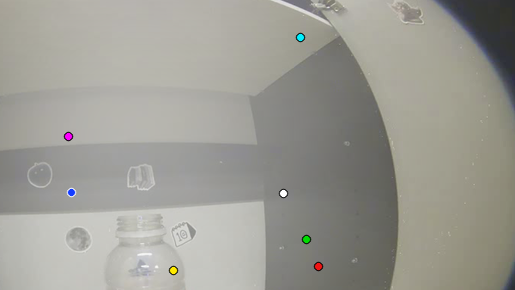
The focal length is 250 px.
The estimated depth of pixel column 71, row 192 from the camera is 253 mm.
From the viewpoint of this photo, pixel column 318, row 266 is 291 mm away.
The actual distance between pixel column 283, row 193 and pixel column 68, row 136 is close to 347 mm.
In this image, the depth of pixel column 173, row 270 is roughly 128 mm.
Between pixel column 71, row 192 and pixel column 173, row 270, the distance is 238 mm.
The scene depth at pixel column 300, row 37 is 298 mm.
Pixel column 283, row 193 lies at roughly 381 mm from the camera.
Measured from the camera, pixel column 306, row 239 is 323 mm away.
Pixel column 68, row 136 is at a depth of 275 mm.
